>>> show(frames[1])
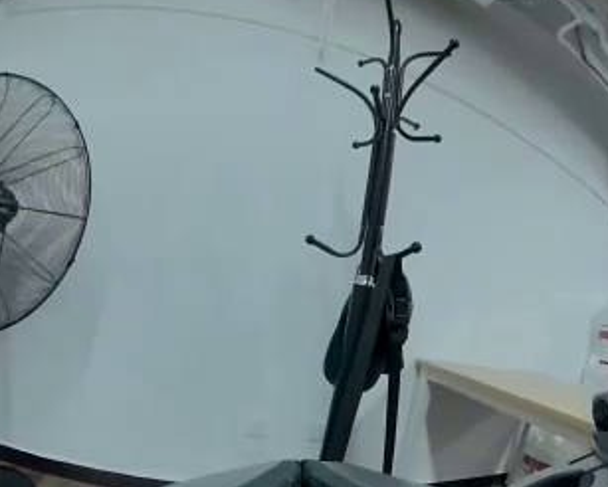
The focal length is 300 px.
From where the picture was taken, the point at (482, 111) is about 1.7m away.
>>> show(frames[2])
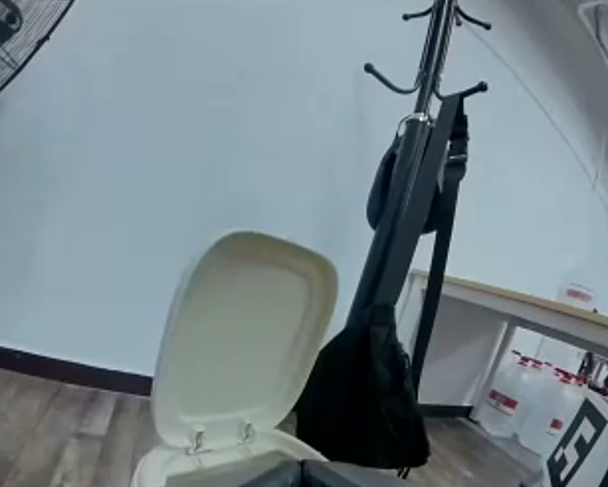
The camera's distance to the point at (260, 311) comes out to 0.3m.
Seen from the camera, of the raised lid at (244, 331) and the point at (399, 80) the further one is the point at (399, 80).
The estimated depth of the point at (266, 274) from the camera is 0.3m.
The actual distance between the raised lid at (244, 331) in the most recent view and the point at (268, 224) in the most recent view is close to 0.9m.
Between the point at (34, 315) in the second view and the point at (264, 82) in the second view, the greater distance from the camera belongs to the point at (264, 82) in the second view.
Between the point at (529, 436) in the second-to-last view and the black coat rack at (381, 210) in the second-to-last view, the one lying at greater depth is the point at (529, 436) in the second-to-last view.
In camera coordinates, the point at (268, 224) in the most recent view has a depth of 1.1m.
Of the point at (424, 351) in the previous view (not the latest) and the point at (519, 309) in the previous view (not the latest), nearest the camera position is the point at (424, 351) in the previous view (not the latest).
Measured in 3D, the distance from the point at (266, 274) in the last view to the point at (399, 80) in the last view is 1.4m.
